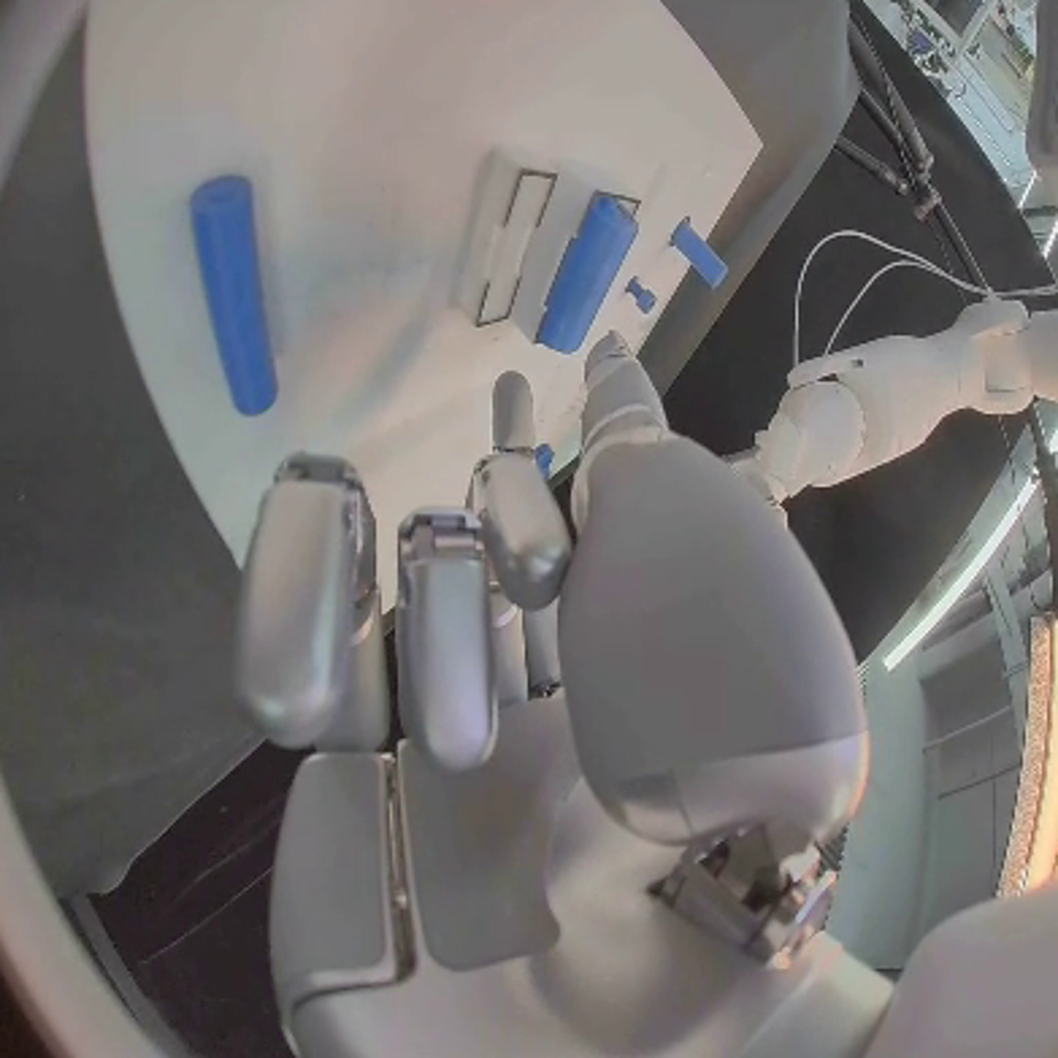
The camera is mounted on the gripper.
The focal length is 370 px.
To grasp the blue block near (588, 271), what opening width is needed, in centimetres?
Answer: 2.5 centimetres
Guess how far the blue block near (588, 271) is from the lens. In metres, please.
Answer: 0.152 metres
